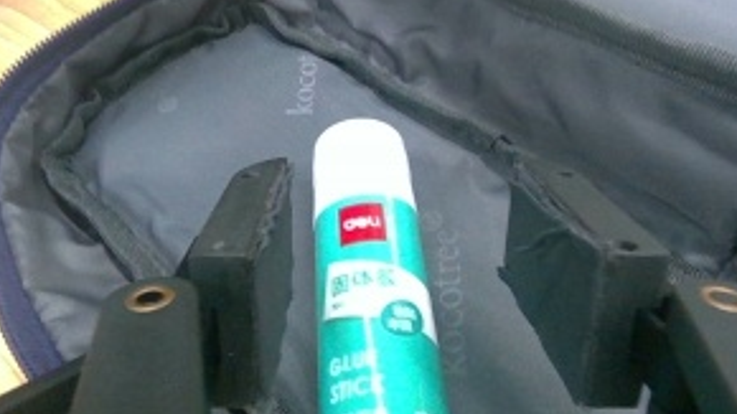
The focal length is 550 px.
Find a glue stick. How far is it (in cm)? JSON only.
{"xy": [377, 311], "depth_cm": 9.1}
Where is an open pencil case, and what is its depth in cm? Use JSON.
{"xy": [608, 72], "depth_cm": 13.7}
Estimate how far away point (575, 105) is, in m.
0.14
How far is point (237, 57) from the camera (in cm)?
19.8
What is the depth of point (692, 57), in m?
0.12
